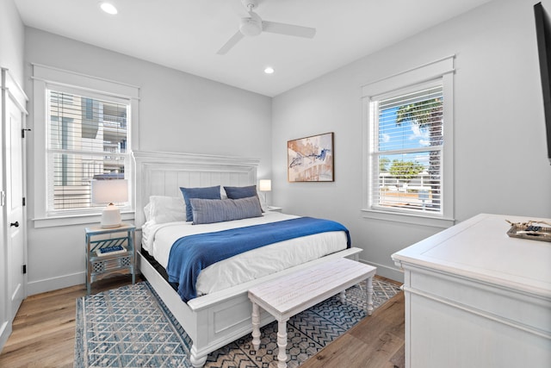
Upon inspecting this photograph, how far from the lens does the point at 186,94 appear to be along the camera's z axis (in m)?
3.83

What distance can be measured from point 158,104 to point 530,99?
4.14m

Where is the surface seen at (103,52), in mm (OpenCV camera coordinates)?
(-2162, -1658, 3141)

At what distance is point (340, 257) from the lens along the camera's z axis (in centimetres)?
262

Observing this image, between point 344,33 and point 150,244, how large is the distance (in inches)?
127

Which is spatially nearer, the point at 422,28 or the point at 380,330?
the point at 380,330

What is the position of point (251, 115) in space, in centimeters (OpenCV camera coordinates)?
(-44, -127, 464)

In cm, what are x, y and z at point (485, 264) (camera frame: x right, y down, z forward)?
(70, 27, 83)

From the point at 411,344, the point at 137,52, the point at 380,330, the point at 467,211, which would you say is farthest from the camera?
the point at 137,52

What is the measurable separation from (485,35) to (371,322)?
2864 millimetres

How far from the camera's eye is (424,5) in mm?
2387

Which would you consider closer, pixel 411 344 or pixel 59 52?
pixel 411 344

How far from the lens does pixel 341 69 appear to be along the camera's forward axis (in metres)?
3.63

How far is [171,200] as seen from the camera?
10.5ft

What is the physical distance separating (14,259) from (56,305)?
0.61m

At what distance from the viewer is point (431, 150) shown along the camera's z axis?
2.78 meters

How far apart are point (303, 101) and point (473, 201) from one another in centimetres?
280

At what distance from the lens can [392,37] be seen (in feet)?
9.53

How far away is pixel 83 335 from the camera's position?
199cm

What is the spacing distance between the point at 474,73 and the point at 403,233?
1.81 m

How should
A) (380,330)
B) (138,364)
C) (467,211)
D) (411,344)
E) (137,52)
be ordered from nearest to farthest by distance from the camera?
(411,344) < (138,364) < (380,330) < (467,211) < (137,52)

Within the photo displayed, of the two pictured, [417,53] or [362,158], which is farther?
[362,158]

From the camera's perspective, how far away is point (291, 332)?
2045 mm
